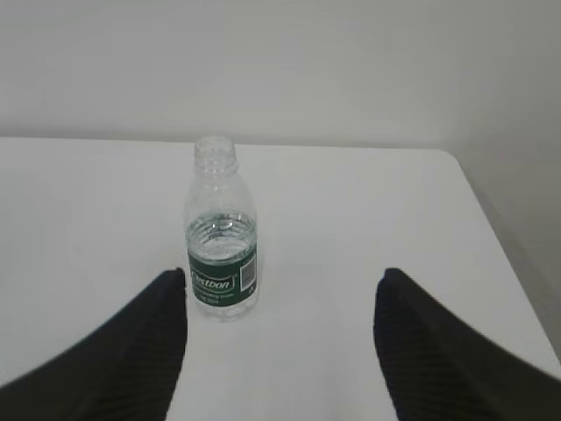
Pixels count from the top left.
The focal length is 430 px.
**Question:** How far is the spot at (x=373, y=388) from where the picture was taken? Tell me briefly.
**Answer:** It's roughly 335 mm from the lens.

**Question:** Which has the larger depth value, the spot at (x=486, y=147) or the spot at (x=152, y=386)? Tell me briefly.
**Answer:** The spot at (x=486, y=147) is deeper.

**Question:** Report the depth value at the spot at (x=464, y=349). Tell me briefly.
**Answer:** Looks like 80 mm.

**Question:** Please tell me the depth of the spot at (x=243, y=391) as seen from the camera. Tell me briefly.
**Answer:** That's 331 mm.

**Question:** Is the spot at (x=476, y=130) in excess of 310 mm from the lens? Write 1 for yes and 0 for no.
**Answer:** 1

